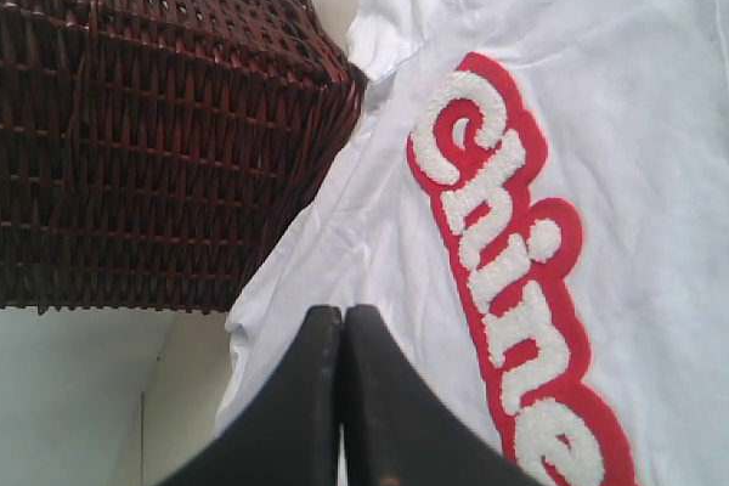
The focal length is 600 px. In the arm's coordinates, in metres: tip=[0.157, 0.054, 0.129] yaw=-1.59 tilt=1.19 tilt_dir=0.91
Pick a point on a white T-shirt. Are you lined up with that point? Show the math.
White T-shirt: at (540, 258)
Going straight down, the gripper lands: right of the image
Offset right in the image ≈ -0.093 m
Offset up in the image ≈ 0.038 m
Image right, in the arm's axes = (cos(yaw), sin(yaw)) = (cos(-1.59), sin(-1.59)) = (-0.019, -1.000)
Image up, in the arm's axes = (-sin(yaw), cos(yaw)) = (1.000, -0.019)
Move = offset right · image right + offset up · image up = -0.093 · (-0.019, -1.000) + 0.038 · (1.000, -0.019) = (0.040, 0.092) m
New position = tip + move = (0.157, 0.054) + (0.040, 0.092) = (0.197, 0.146) m
Length of the move = √(0.040² + 0.092²) = 0.100 m
Lined up (within 0.02 m)? 0.100 ≥ 0.02, so no
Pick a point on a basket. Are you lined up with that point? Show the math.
Basket: at (156, 106)
Going straight down, the gripper lands: right of the image
Offset right in the image ≈ -0.320 m
Offset up in the image ≈ 0.161 m
Image right, in the arm's axes = (cos(yaw), sin(yaw)) = (cos(-1.59), sin(-1.59)) = (-0.019, -1.000)
Image up, in the arm's axes = (-sin(yaw), cos(yaw)) = (1.000, -0.019)
Move = offset right · image right + offset up · image up = -0.320 · (-0.019, -1.000) + 0.161 · (1.000, -0.019) = (0.167, 0.317) m
New position = tip + move = (0.157, 0.054) + (0.167, 0.317) = (0.324, 0.371) m
Length of the move = √(0.167² + 0.317²) = 0.358 m
Lined up (within 0.02 m)? 0.358 ≥ 0.02, so no
